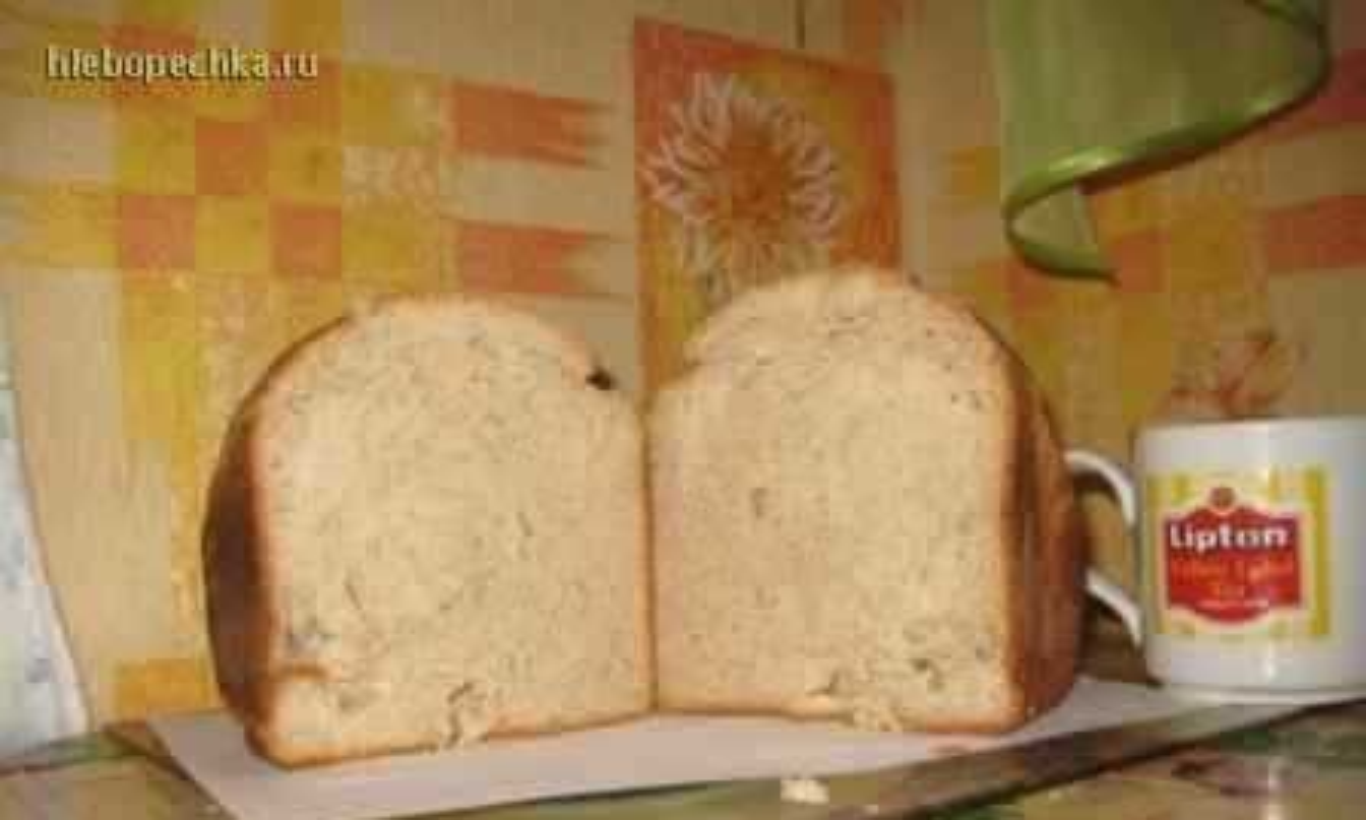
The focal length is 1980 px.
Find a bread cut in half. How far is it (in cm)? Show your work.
Location: (425, 541)
Opposite edges: (260, 748), (577, 345)
Size in the image = sqrt((577 - 260)^2 + (748 - 345)^2) = 513 px
Real size: about 16.5 cm
Distance = focal length * real size / size in the image = 1980 * 16.5 / 513 = 63.7 cm
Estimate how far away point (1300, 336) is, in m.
0.731
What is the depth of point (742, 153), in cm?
82.4
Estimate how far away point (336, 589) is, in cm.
61.8
